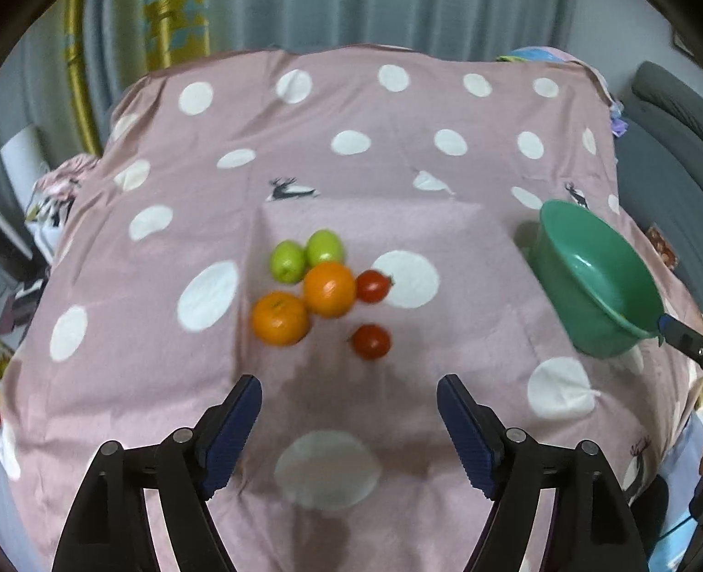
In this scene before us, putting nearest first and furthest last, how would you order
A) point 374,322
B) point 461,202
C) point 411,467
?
1. point 411,467
2. point 374,322
3. point 461,202

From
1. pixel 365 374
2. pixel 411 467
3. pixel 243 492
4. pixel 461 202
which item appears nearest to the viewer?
pixel 243 492

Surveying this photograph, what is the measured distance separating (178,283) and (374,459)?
234 mm

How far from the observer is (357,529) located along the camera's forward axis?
0.115 meters

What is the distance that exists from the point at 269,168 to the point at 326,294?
0.955ft

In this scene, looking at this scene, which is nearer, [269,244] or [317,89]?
[269,244]

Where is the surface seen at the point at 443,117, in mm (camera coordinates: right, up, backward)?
(186, 348, -484)

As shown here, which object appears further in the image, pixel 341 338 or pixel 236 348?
pixel 341 338

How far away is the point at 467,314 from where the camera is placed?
0.793 ft

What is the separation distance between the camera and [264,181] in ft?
1.239

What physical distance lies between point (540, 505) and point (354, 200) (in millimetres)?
342

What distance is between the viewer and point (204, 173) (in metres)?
0.393

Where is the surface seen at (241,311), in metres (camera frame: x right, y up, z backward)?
(-0.085, -0.019, -0.206)

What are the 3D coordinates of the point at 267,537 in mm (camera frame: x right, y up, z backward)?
(-48, -142, -107)

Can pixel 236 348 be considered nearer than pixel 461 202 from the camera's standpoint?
Yes

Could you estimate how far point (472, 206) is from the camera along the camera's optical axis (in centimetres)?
32.0

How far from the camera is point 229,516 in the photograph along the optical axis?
4.33 inches

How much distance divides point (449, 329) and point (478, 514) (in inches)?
6.12

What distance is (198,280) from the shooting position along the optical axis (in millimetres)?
236

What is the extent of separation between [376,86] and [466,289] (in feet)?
1.479

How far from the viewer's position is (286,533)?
0.110 meters

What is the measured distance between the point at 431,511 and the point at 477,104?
679mm

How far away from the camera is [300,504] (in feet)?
0.394
